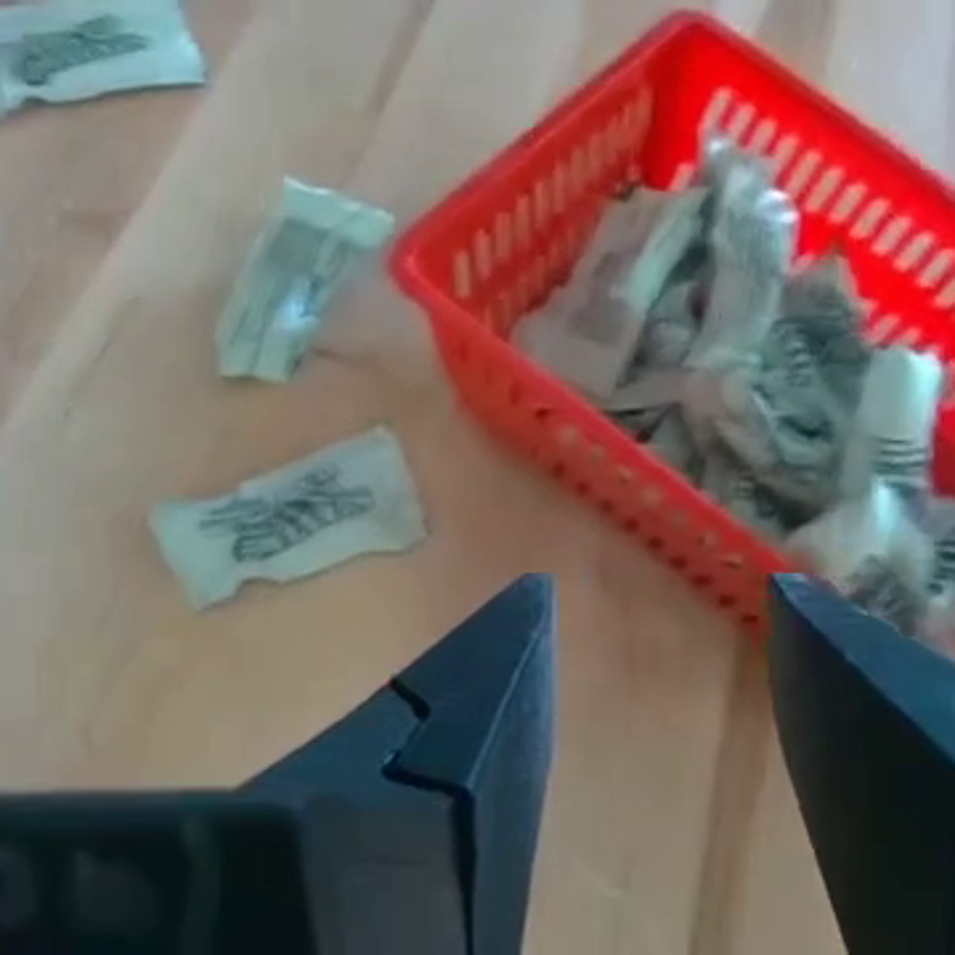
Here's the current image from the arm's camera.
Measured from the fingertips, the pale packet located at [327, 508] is 4.3 in away.
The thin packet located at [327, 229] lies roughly 6.0 in from the fingertips.
